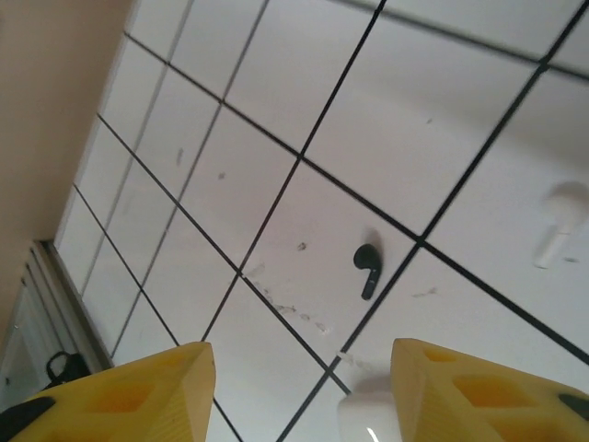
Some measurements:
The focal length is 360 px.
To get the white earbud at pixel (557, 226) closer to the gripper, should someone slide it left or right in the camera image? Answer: Left.
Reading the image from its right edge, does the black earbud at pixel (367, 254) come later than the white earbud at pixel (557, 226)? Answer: Yes.
